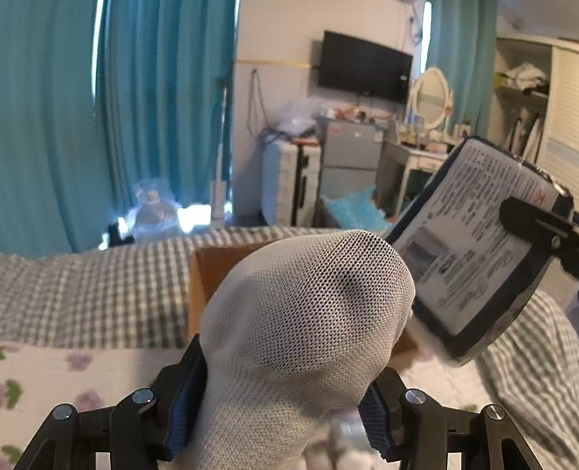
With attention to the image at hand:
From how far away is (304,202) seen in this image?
179.6 centimetres

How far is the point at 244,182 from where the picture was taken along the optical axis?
82.02 inches

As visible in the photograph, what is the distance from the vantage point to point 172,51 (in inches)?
60.68

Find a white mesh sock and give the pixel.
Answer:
[299, 328]

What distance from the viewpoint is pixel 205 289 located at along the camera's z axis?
360mm

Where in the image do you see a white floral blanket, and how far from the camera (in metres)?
(46, 388), 0.227 metres

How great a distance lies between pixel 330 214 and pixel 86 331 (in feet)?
4.710

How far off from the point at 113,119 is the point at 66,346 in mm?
1853

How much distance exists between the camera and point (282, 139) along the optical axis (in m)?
1.686

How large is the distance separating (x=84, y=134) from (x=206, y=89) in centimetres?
86.6

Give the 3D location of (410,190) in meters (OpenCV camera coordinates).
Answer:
(0.978, -0.378, 2.185)

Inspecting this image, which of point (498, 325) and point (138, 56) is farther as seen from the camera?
point (138, 56)

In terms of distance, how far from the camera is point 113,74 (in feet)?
4.788

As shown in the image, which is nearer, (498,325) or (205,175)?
(498,325)

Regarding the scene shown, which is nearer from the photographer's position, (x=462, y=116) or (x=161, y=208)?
(x=161, y=208)

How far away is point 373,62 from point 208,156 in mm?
1386

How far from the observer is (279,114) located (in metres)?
1.888

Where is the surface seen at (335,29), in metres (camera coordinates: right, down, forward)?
(0.340, -1.473, 1.637)

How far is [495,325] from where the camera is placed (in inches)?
4.13
